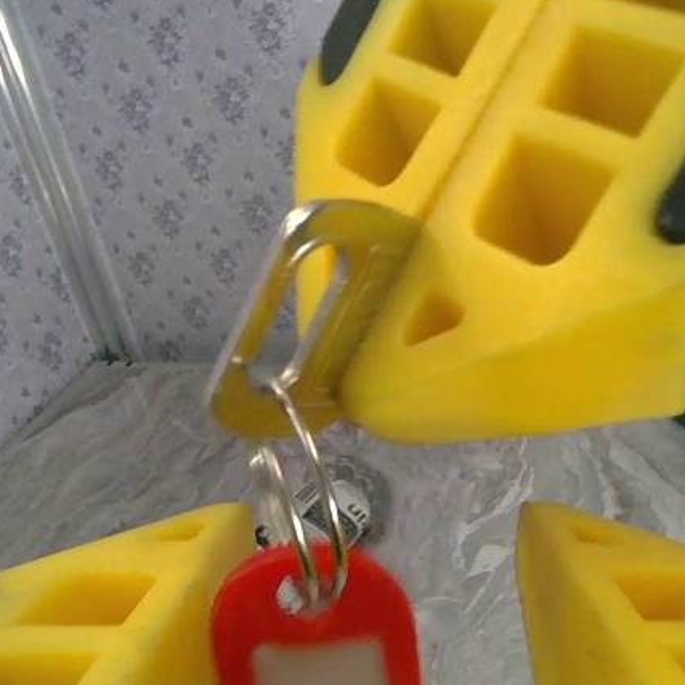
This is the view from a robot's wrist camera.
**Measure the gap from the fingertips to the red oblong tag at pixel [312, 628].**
0.028 m.

